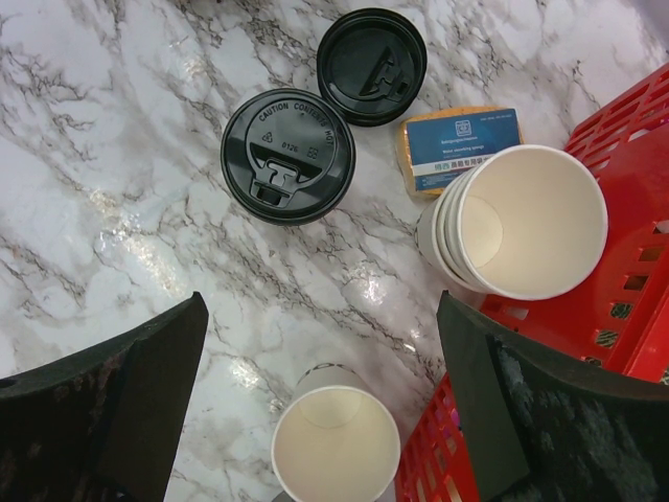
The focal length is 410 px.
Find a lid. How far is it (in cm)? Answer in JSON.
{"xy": [372, 86], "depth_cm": 35.2}
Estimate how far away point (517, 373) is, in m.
0.085
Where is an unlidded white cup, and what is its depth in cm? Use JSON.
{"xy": [336, 441], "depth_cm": 35.8}
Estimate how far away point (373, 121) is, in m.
0.356
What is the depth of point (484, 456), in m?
0.105
